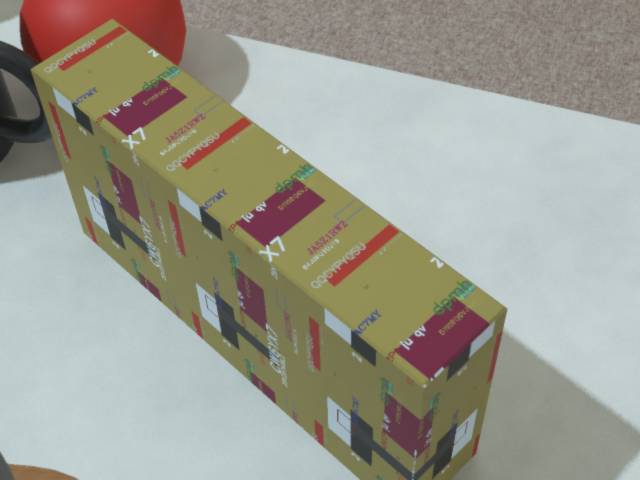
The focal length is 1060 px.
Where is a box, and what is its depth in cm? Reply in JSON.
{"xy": [273, 261], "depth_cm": 30.3}
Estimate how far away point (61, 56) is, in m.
0.357
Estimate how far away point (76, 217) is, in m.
0.432
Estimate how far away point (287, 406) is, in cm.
36.8
